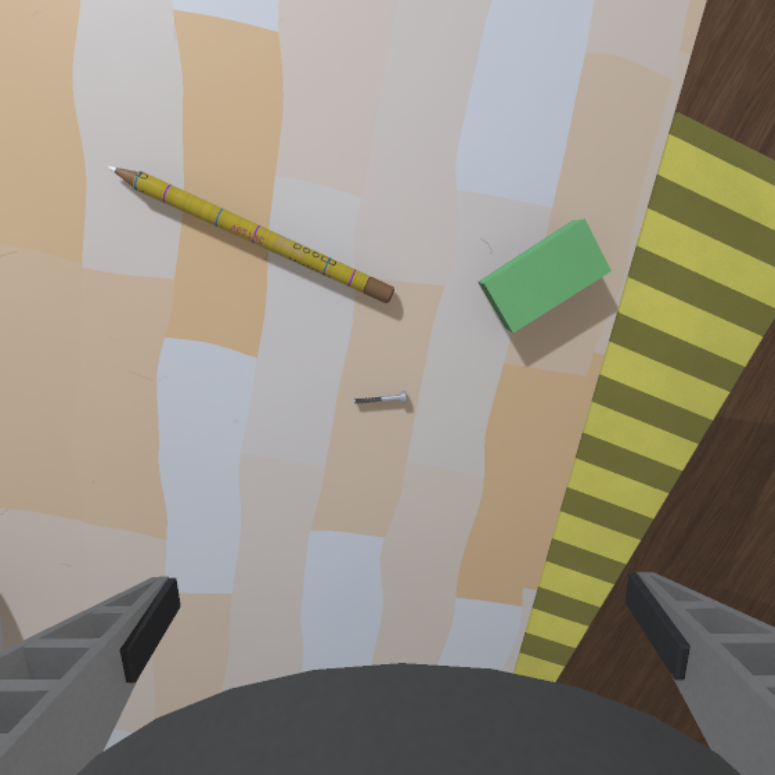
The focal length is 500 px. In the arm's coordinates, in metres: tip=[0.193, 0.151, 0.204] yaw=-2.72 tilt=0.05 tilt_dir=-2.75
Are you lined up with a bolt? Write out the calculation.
Bolt: pixel (382, 399)
Going straight down, the gripper lands at: (382, 396)
Offset right in the image ≈ 0.000 m
Offset up in the image ≈ 0.000 m
Image right, in the arm's axes = (cos(yaw), sin(yaw)) = (cos(-2.72), sin(-2.72)) = (-0.912, -0.409)
Image up, in the arm's axes = (-sin(yaw), cos(yaw)) = (0.409, -0.912)
Move = offset right * image right + offset up * image up = 0.000 * (-0.912, -0.409) + 0.000 * (0.409, -0.912) = (0.000, 0.000) m
New position = tip + move = (0.193, 0.151) + (0.000, 0.000) = (0.193, 0.151) m
Length of the move = sqrt(0.000^2 + 0.000^2) = 0.000 m
Lined up (within 0.02 m)? 0.000 < 0.02, so yes
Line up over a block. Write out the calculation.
Block: pixel (545, 274)
Going straight down, the gripper lands at: (382, 396)
Offset right in the image ≈ 0.070 m
Offset up in the image ≈ 0.055 m
Image right, in the arm's axes = (cos(yaw), sin(yaw)) = (cos(-2.72), sin(-2.72)) = (-0.912, -0.409)
Image up, in the arm's axes = (-sin(yaw), cos(yaw)) = (0.409, -0.912)
Move = offset right * image right + offset up * image up = 0.070 * (-0.912, -0.409) + 0.055 * (0.409, -0.912) = (-0.041, -0.079) m
New position = tip + move = (0.193, 0.151) + (-0.041, -0.079) = (0.152, 0.072) m
Length of the move = sqrt((-0.041)^2 + (-0.079)^2) = 0.089 m
Already lined up (within 0.02 m)? 0.089 >= 0.02, so no
